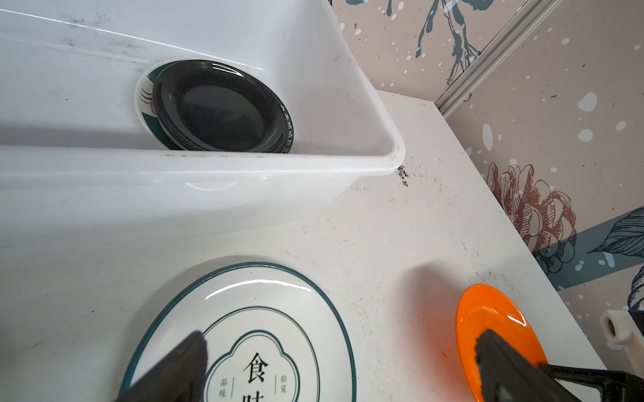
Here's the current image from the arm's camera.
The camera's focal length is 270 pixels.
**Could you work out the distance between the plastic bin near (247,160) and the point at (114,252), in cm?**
16.0

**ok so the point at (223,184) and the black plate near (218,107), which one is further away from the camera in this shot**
black plate near (218,107)

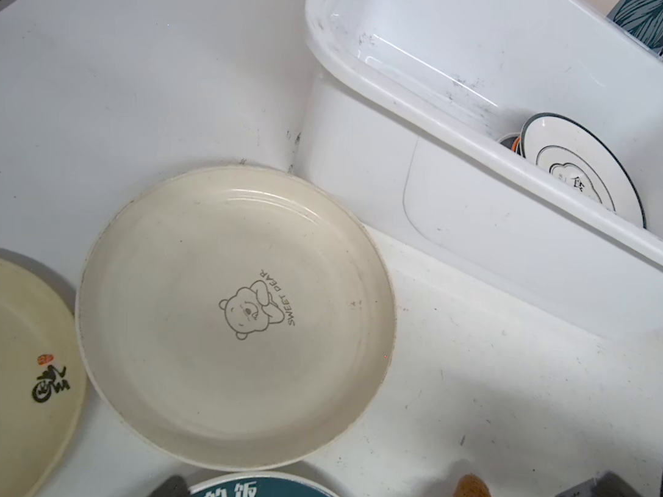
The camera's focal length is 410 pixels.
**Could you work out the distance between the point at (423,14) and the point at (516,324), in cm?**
34.4

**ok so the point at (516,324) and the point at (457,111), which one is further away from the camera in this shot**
point at (457,111)

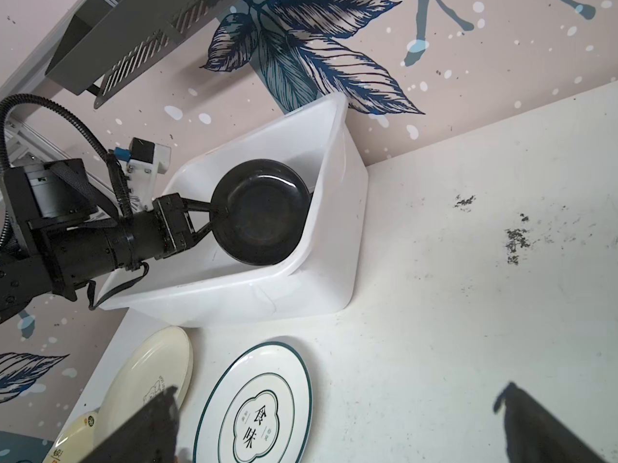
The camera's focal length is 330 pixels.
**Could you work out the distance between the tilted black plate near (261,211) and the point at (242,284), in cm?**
17.0

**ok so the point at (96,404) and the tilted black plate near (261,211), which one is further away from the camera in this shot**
point at (96,404)

